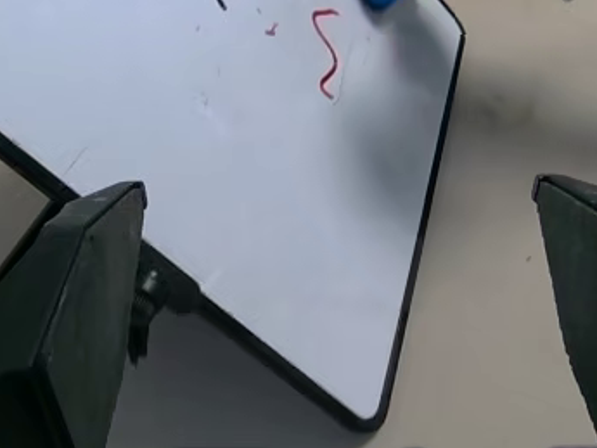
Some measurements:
Camera distance of the surface at x=564, y=440?
a. 6.2cm
b. 11.3cm
c. 20.7cm
d. 37.7cm
=> b. 11.3cm
So how far away from us is the surface at x=490, y=61 in this picture?
a. 35.2cm
b. 17.7cm
=> b. 17.7cm
If you measured from the camera, would the surface at x=426, y=293 or the surface at x=481, y=160 be closer?
a. the surface at x=481, y=160
b. the surface at x=426, y=293
=> b. the surface at x=426, y=293
Would you say the surface at x=469, y=198 lies more than 8cm from where the camera is?
a. No
b. Yes
=> b. Yes
What is the distance between the camera and the surface at x=480, y=260?
a. 13.6cm
b. 8.9cm
=> a. 13.6cm
what depth is the surface at x=201, y=42 at
a. 10.6cm
b. 22.0cm
=> a. 10.6cm
